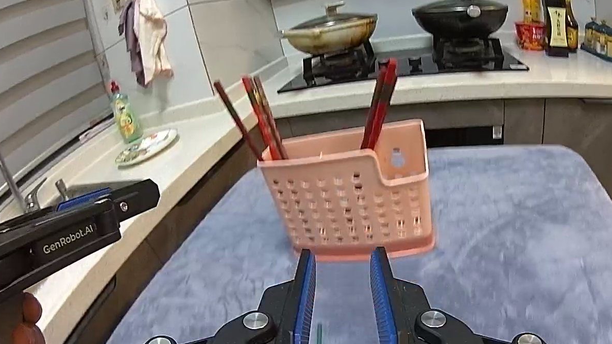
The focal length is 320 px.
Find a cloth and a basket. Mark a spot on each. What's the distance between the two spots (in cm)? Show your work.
Cloth: at (535, 249), depth ≈ 32.9 cm
Basket: at (346, 200), depth ≈ 35.6 cm
Difference in the image plane ≈ 23.7 cm
Depth difference = 35.6 − 32.9 = 2.7 cm
Distance = √(difference in the image plane² + depth difference²) = √(23.7² + 2.7²) = 23.9 cm
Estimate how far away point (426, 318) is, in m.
0.077
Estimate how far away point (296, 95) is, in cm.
90.9
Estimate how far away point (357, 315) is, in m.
0.321
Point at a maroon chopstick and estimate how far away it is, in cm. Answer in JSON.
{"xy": [217, 84], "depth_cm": 31.0}
